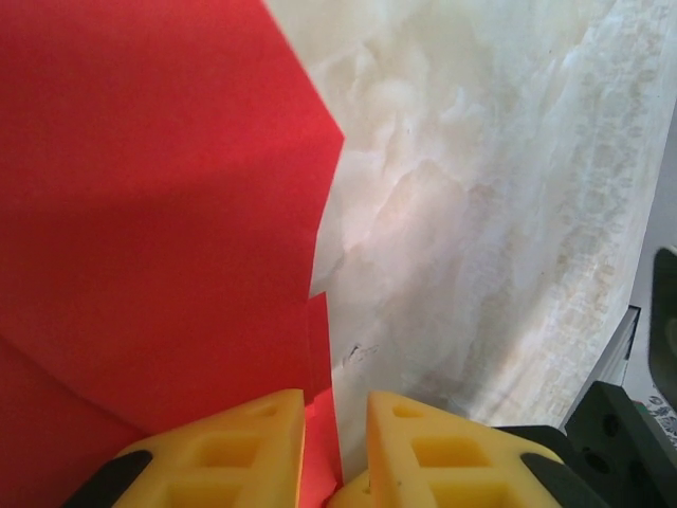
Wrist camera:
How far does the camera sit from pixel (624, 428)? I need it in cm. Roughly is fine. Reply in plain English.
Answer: 11 cm from the camera.
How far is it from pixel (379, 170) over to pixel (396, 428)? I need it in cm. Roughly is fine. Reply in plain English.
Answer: Around 6 cm, point to point.
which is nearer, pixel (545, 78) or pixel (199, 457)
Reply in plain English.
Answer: Pretty sure it's pixel (199, 457).
